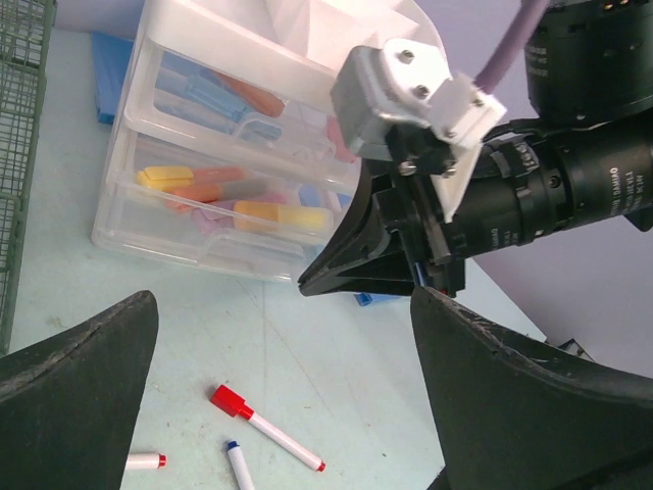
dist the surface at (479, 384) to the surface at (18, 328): 32.3 centimetres.
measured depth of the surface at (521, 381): 8.3 centimetres.
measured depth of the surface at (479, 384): 10.0 centimetres.
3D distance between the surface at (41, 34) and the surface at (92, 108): 13.4 centimetres.
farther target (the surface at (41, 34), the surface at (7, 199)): The surface at (41, 34).
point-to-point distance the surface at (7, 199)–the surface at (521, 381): 41.8 centimetres.
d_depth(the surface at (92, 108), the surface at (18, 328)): 19.6 centimetres.
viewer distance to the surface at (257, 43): 27.5 centimetres.
